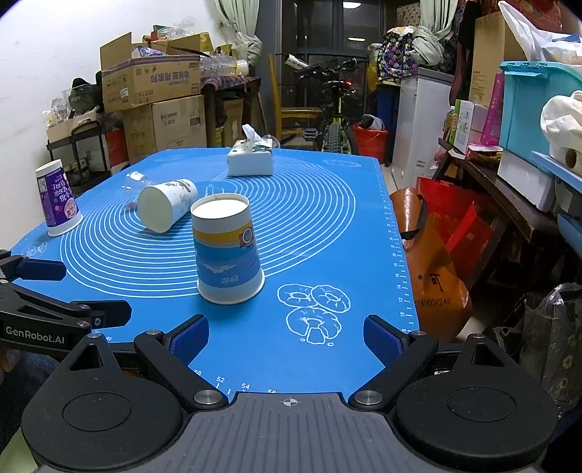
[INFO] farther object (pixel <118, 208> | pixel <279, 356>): pixel <118, 208>
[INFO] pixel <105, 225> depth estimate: 37.8cm
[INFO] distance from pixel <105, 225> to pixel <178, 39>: 138.0cm
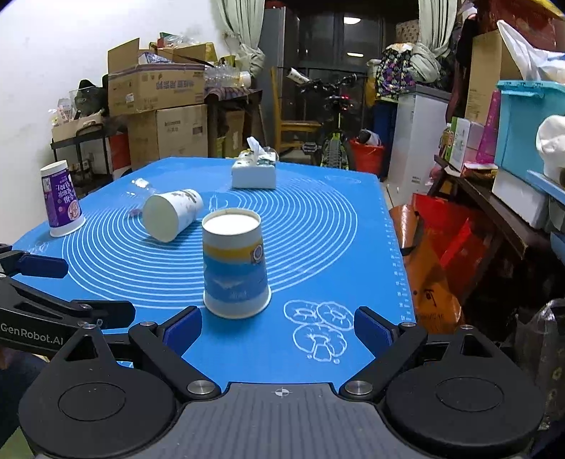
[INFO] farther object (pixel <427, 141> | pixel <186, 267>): pixel <427, 141>
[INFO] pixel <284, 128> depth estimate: 217.7cm
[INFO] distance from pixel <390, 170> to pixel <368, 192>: 154.9cm
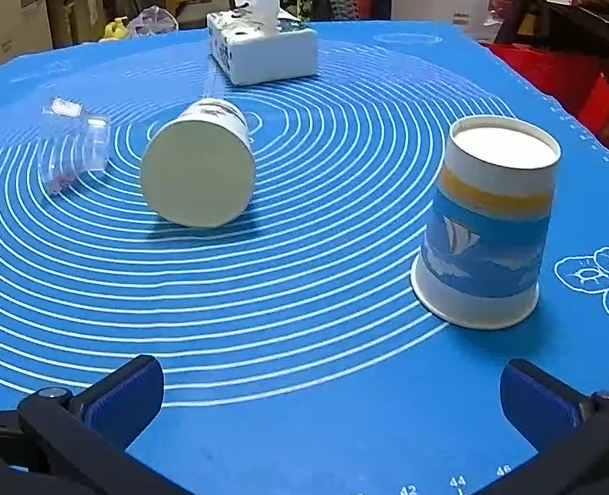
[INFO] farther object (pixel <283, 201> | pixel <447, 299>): pixel <283, 201>
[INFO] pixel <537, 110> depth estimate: 44.5cm
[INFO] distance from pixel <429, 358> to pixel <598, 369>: 8.4cm
